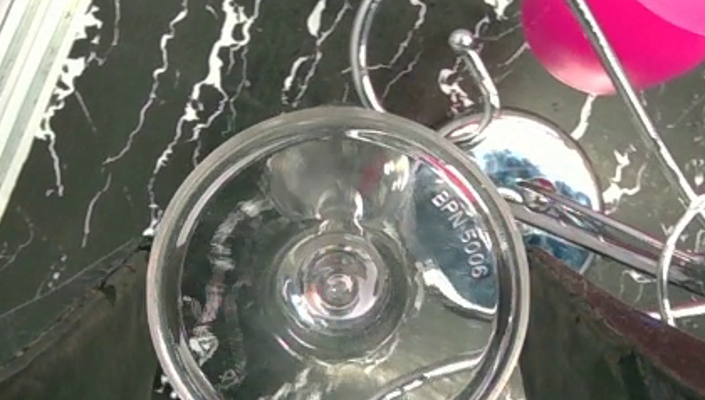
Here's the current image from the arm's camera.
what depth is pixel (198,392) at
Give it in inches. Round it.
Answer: 5 in
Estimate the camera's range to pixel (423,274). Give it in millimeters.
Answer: 137 mm
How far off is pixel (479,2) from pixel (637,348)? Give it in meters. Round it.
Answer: 0.44 m
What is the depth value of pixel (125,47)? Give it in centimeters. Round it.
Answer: 50 cm
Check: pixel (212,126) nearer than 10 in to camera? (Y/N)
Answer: N
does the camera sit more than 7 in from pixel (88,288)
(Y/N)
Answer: N
